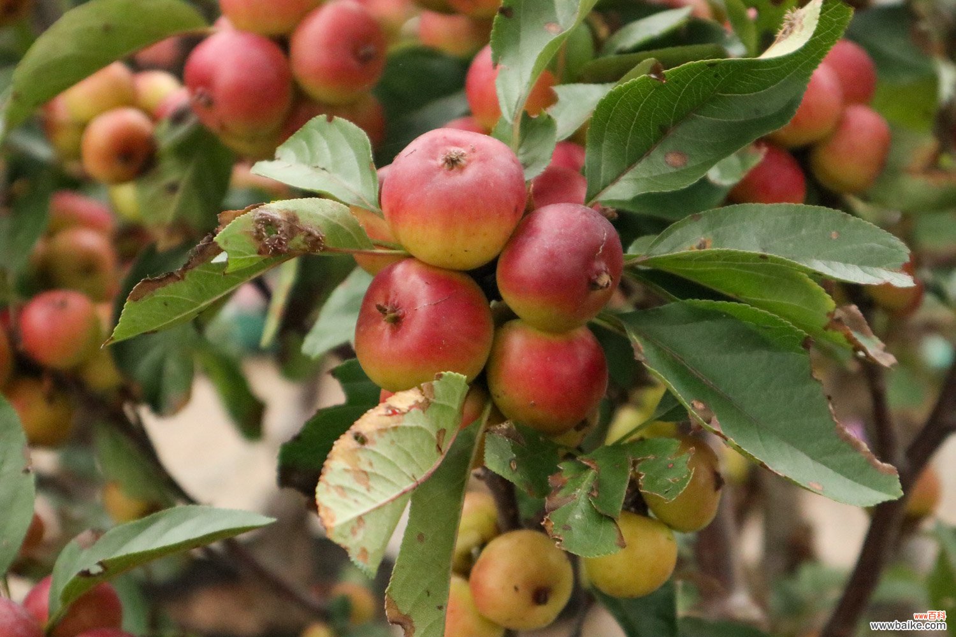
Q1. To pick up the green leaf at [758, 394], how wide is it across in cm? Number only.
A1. 3.7

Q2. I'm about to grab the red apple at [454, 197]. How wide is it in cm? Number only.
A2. 4.0

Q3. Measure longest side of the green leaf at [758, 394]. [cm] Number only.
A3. 8.6

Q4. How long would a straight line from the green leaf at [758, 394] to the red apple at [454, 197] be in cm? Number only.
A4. 10.5

